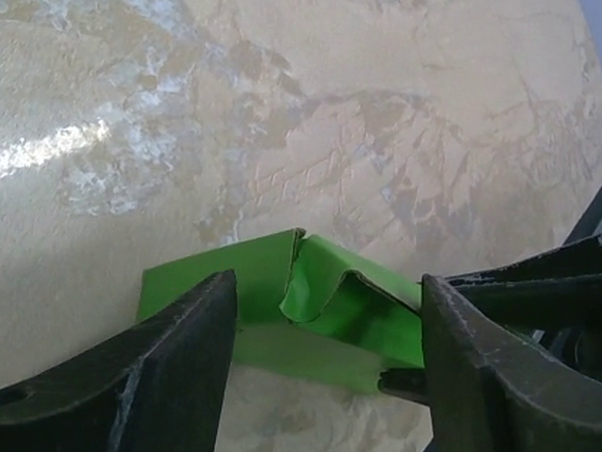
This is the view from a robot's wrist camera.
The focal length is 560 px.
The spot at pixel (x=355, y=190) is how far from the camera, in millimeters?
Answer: 283 mm
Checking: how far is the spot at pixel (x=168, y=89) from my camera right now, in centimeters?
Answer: 22.0 cm
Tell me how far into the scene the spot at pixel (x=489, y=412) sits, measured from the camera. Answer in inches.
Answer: 3.0 in
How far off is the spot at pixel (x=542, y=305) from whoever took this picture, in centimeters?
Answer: 17.8 cm
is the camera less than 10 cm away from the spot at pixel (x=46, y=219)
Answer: nope
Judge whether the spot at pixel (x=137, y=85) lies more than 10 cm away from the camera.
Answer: yep
